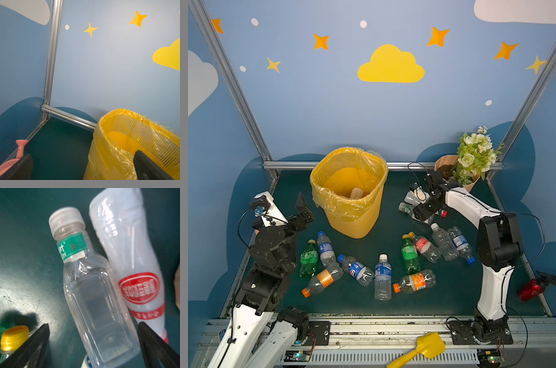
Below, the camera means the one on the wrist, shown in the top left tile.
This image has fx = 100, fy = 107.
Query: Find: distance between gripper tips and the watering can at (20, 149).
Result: 360 millimetres
